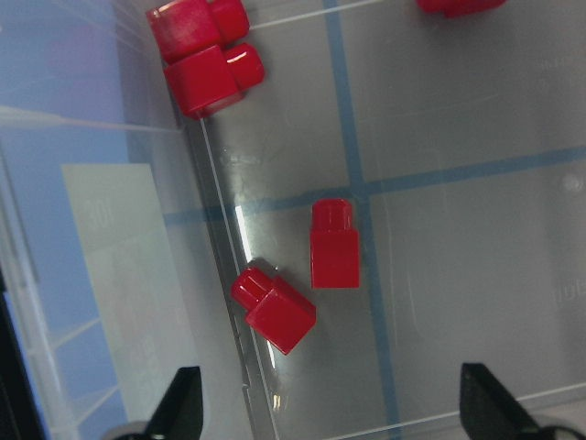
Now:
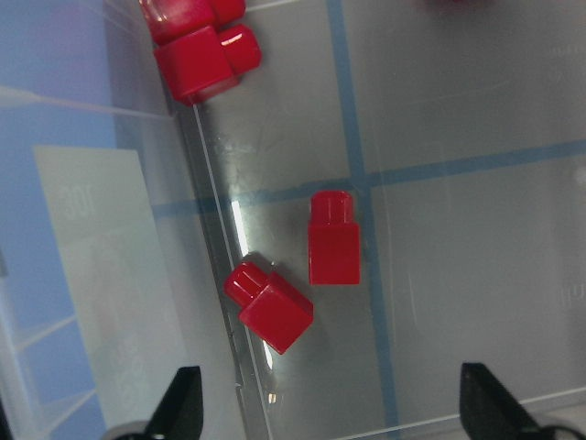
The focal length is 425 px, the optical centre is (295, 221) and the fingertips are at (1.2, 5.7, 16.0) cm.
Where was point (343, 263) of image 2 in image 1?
[343, 267]
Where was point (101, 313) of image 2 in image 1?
[121, 316]
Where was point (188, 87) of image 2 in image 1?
[196, 103]
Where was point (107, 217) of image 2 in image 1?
[125, 227]
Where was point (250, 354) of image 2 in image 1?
[256, 355]
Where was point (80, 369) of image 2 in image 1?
[106, 367]
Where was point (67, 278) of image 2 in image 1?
[91, 284]
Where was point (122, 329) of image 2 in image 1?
[140, 331]
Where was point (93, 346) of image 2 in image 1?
[116, 346]
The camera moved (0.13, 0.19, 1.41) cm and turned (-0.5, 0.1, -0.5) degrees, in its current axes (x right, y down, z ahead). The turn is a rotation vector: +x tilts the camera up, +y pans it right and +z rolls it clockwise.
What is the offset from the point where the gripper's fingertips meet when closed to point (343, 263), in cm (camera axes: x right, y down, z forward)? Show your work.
In image 1: (343, 267)
Lens distortion: small
Corrected for the turn = (343, 267) rotated by (0.5, -0.1, 0.5) degrees = (342, 264)
Shift in x = 342 - 343 = -1 px, too small to triangulate
Depth ≈ 25.6 cm
Right of the camera = (x - centre x) * depth / focal length = (343 - 295) * 25.6 / 425 = 2.9 cm
Down from the camera = (y - centre y) * depth / focal length = (263 - 221) * 25.6 / 425 = 2.5 cm
Offset = (right, down, depth) - fingertips = (2.9, 2.5, 25.6) - (1.2, 5.7, 16.0) = (1.7, -3.2, 9.6) cm
Would the fingertips close on that exact spot? no
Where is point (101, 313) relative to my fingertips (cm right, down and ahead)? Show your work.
In image 1: (121, 316)
Lens distortion: small
Corrected for the turn = (121, 316) rotated by (0.5, -0.1, 0.5) degrees = (120, 311)
Shift in x = 120 - 101 = 19 px
Pixels from centre = 120 - 295 = -175 px
Depth = (focal length * move right - pixels from centre * move ahead) / shift = (425 * 0.13 - (-175) * 1.41) / 19 = (55.25 - (-246.75)) / 19 = 302 / 19 = 15.9 cm
Right of the camera = (x - centre x) * depth / focal length = (101 - 295) * 15.9 / 425 = -7.3 cm
Down from the camera = (y - centre y) * depth / focal length = (313 - 221) * 15.9 / 425 = 3.4 cm
Offset = (right, down, depth) - fingertips = (-7.3, 3.4, 15.9) - (1.2, 5.7, 16.0) = (-8.5, -2.3, -0.1) cm
Would the fingertips close on that exact spot? no
